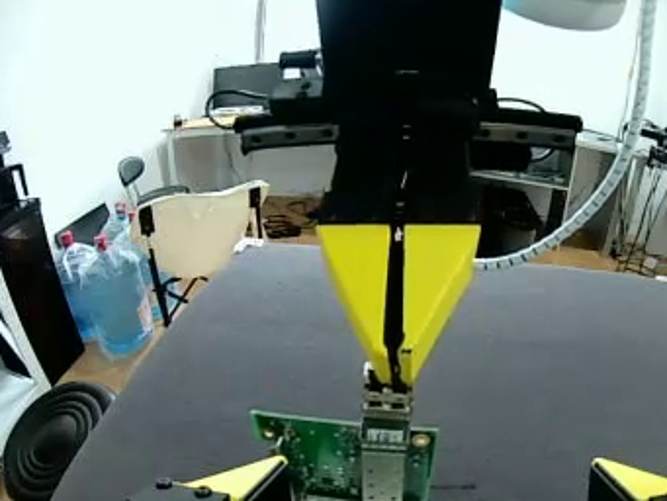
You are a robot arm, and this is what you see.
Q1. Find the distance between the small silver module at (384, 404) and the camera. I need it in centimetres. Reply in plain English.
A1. Close to 12 centimetres.

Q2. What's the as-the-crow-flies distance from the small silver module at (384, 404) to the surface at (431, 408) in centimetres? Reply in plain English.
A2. I get 23 centimetres.

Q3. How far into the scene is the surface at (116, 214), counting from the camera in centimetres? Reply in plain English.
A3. About 197 centimetres from the camera.

